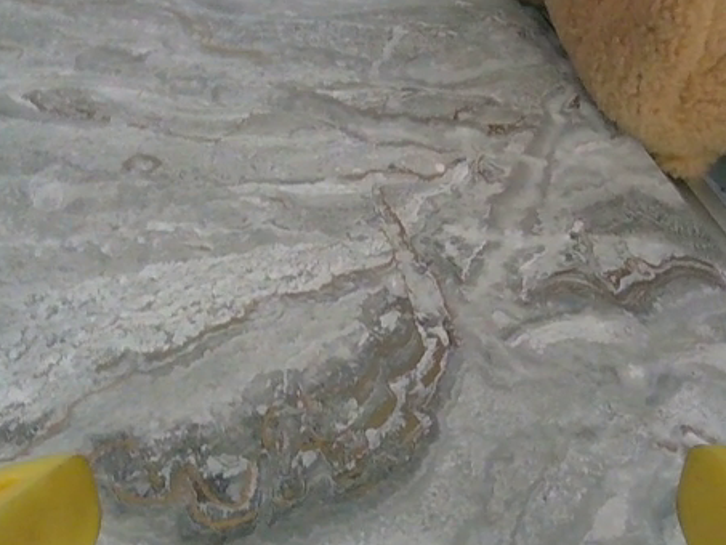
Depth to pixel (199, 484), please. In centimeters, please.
17.5
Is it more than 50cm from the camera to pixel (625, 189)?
no
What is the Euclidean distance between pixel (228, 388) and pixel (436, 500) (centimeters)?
7.0
